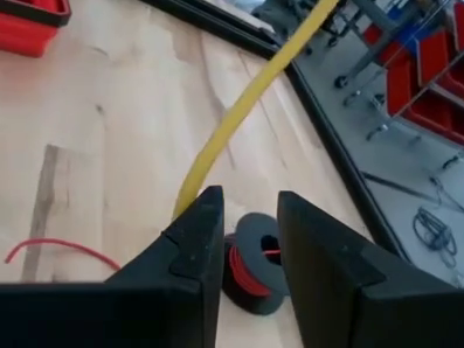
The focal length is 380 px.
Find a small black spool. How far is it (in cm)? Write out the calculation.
Position in the image: (255, 237)
Edge pixels: (243, 216), (259, 314)
Size in pixels = √((259 - 243)² + (314 - 216)²) = 99 px
True size ≈ 7.1 cm
Distance from the camera = focal length · true size / size in pixels = 380 · 7.1 / 99 = 27.3 cm
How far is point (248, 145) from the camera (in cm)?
42.9
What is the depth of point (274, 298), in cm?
28.3
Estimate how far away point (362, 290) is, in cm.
5.9
